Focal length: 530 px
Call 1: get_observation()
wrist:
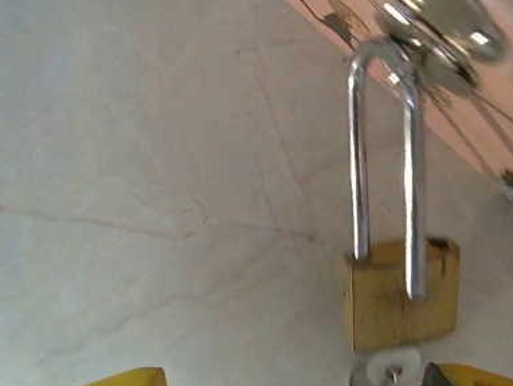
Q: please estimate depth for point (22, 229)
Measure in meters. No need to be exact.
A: 0.16 meters.
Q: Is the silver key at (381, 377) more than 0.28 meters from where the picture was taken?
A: No.
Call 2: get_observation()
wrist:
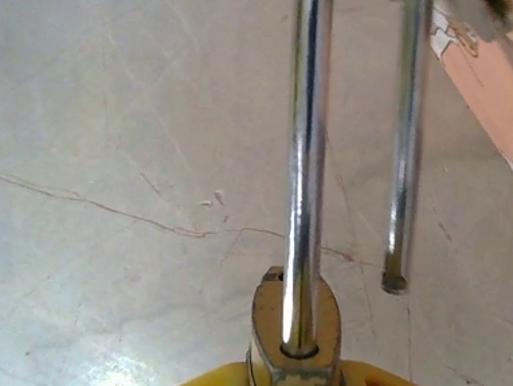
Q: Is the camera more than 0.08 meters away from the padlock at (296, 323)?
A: No.
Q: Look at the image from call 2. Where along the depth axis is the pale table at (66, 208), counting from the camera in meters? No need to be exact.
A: 0.14 meters.
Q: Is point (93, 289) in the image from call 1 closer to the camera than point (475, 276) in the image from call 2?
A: No.
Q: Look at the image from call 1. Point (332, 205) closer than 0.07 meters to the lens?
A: No.
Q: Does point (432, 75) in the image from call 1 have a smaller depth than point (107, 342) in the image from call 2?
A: Yes.
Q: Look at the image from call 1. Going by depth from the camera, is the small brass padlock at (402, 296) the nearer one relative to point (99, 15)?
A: Yes.
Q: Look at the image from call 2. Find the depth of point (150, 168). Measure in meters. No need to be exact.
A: 0.13 meters.
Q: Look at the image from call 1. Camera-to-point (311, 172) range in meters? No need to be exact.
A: 0.15 meters.
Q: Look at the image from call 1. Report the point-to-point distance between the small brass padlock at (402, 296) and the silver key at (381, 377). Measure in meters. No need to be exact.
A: 0.03 meters.
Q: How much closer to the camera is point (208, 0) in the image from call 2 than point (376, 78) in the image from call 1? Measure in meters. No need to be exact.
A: 0.02 meters.
